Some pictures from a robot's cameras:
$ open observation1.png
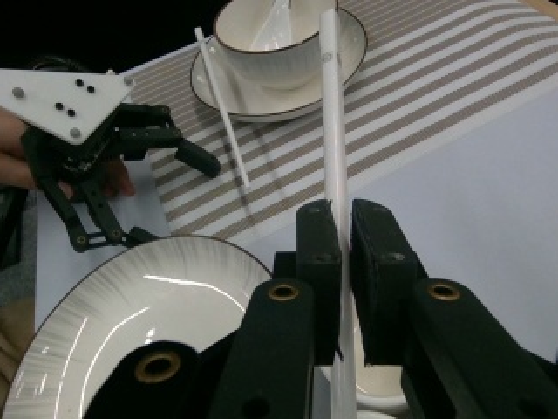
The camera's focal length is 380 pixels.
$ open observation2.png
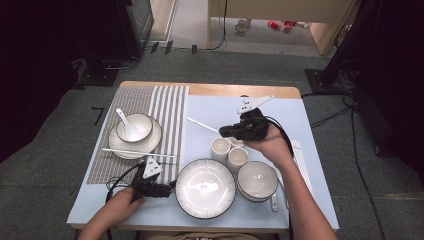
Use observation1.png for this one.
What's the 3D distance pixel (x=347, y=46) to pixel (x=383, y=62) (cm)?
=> around 4.0 cm
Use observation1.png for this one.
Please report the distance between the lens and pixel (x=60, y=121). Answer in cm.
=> around 23.2 cm
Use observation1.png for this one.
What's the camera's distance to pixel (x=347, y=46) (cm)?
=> around 37.2 cm
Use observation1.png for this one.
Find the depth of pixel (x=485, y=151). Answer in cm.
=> around 29.3 cm
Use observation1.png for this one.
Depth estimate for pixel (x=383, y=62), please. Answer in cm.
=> around 38.1 cm
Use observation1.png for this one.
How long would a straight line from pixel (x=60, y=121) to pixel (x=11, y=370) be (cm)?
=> around 23.9 cm
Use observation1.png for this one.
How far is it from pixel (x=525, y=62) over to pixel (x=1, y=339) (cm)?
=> around 54.4 cm
